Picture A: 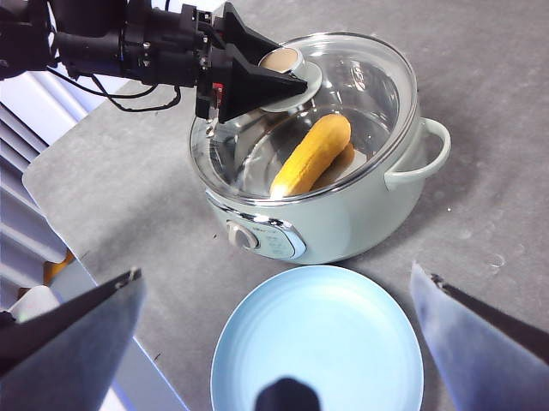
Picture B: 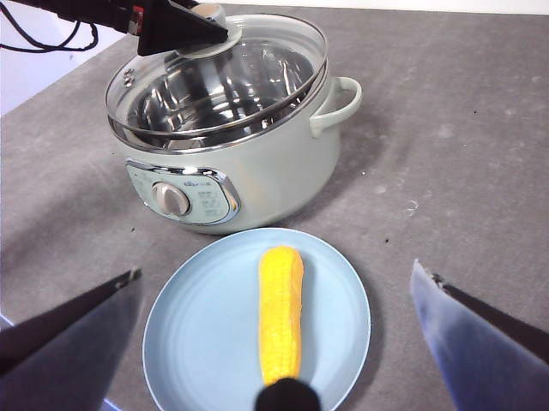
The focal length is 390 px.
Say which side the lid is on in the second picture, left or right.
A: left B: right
A: left
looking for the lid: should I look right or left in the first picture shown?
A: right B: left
A: right
